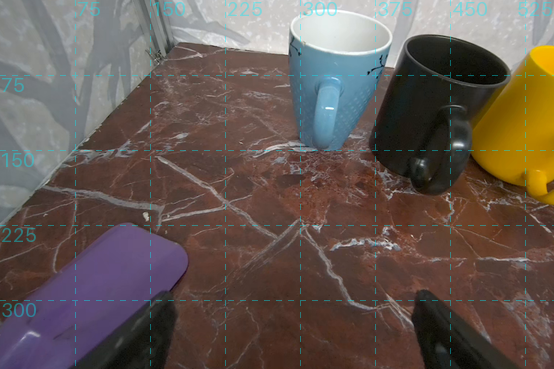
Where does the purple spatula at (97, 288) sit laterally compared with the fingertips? 11.4 centimeters left.
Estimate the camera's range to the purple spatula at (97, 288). 14.4 centimeters.
